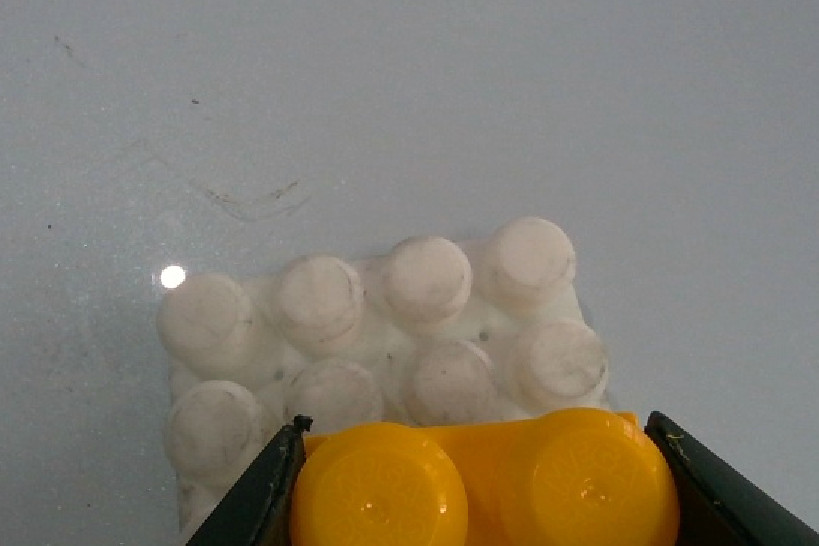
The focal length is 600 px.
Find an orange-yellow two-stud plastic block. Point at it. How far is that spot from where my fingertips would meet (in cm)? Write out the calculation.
Where the fingertips would meet: pixel (454, 418), depth ≈ 10.2 cm
Orange-yellow two-stud plastic block: pixel (546, 512), depth ≈ 8.5 cm
Ahead = object depth - fingertip depth = 8.5 - 10.2 = -1.7 cm
Right of the fingertips ≈ 1.2 cm
Down from the fingertips ≈ 1.0 cm
Distance = √(ahead² + right² + down²) = √((-1.7)² + 1.2² + 1.0²) = 2.3 cm
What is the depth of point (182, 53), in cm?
23.2
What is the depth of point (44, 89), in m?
0.225
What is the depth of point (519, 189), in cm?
21.2
